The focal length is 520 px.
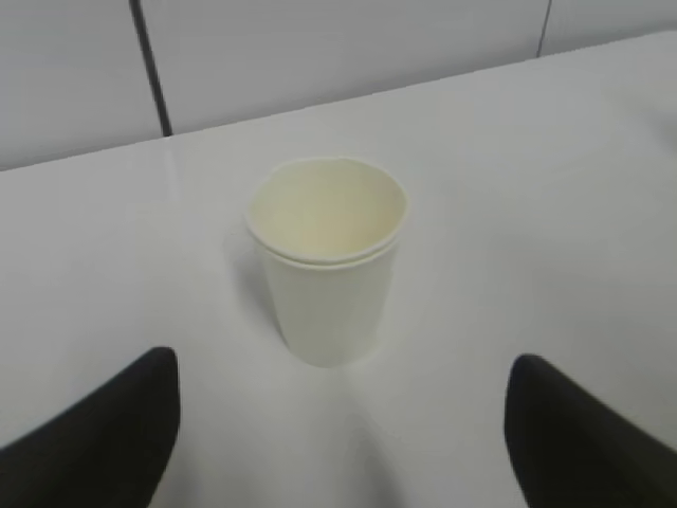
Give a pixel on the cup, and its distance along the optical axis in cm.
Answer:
(328, 265), 20.4 cm

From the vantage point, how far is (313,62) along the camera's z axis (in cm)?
46.9

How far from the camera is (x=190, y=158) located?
0.416 meters

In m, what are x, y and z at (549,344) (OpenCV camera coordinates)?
(0.108, 0.055, 0.268)

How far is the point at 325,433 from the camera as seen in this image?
234 millimetres

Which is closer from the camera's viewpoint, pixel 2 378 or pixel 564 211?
pixel 2 378

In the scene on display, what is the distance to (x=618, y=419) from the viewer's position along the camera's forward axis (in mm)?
90

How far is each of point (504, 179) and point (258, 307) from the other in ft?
0.678

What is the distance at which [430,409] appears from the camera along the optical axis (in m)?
0.241

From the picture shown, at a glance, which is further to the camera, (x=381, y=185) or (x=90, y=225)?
(x=90, y=225)

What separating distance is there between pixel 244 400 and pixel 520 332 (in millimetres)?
145

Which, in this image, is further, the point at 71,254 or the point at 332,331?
the point at 71,254

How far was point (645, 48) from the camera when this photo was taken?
569 mm

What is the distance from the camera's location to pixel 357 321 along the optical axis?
24.0 centimetres

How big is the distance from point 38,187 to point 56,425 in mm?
357

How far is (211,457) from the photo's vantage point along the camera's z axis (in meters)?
0.226

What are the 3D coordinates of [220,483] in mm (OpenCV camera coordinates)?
(-49, 102, 218)
